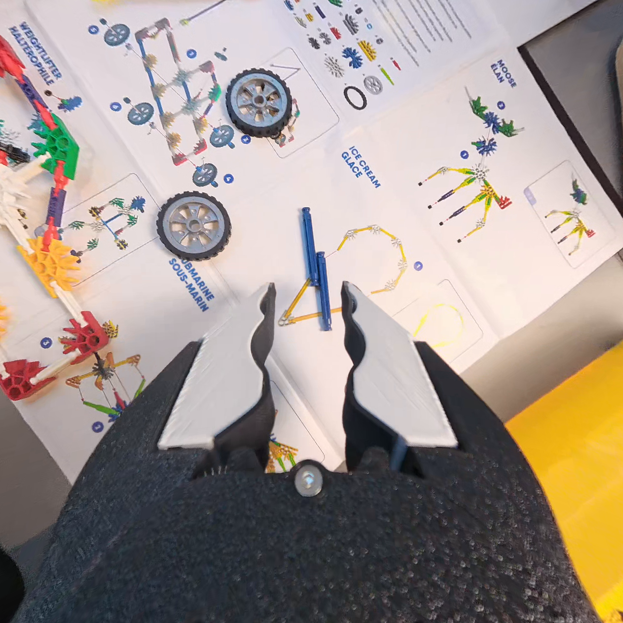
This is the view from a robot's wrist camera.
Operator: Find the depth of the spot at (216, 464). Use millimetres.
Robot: About 64 mm.
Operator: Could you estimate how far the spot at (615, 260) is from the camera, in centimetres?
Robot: About 20.6 cm.
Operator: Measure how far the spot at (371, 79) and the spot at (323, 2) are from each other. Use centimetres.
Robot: About 6.8 cm.
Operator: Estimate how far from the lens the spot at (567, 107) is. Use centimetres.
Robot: About 20.7 cm.
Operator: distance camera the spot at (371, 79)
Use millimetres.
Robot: About 193 mm.
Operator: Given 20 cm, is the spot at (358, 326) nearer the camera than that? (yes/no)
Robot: Yes.
